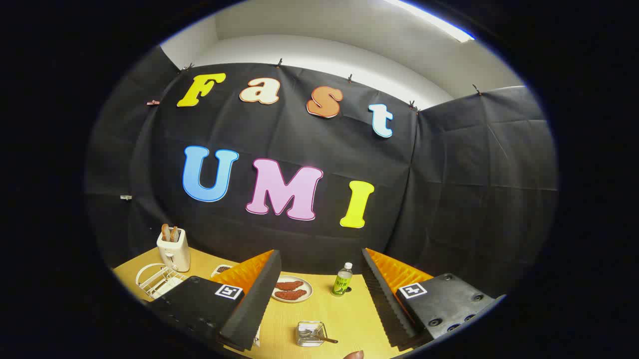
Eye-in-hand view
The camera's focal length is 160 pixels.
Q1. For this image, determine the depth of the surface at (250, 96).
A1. About 731 millimeters

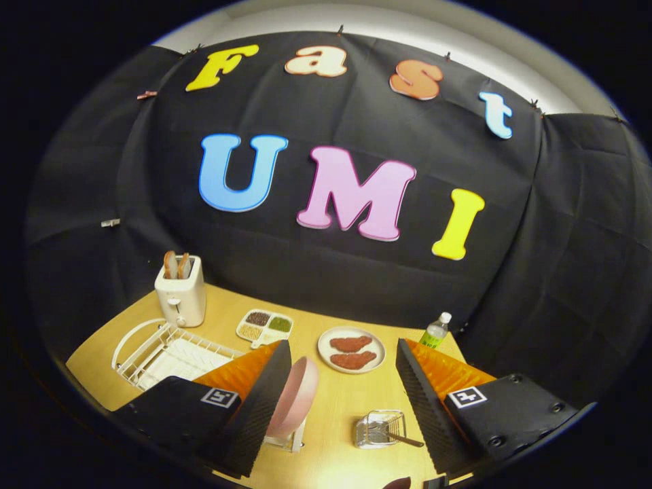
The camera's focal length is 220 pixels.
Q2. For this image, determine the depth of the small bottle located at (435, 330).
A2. About 490 millimeters

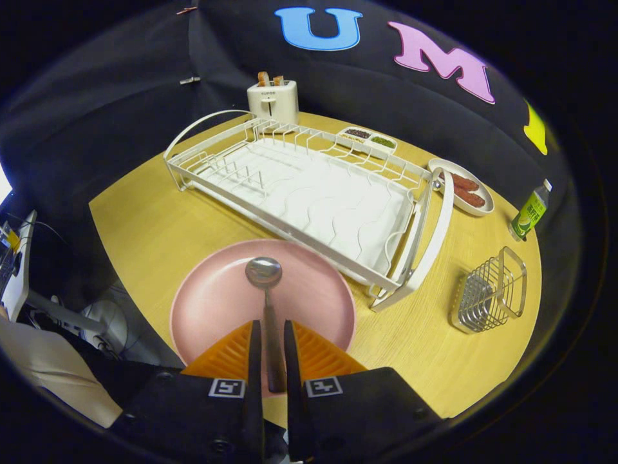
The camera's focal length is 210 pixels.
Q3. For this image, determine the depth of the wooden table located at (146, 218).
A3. About 315 millimeters

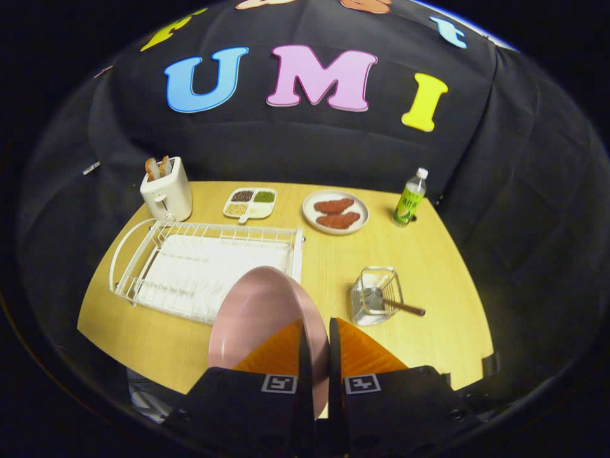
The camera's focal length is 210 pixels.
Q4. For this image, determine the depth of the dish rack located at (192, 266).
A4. About 442 millimeters

